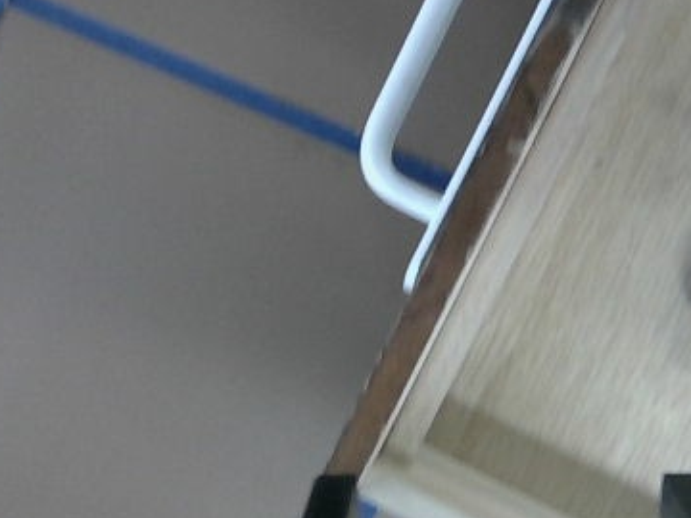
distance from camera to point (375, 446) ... 9.5 inches.
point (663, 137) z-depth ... 10.7 inches.
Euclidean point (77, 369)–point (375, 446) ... 8.7 inches.
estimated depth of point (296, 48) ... 15.9 inches.
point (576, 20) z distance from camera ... 8.9 inches.
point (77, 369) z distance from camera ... 16.5 inches.
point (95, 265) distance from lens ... 16.4 inches.
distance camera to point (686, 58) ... 10.6 inches.
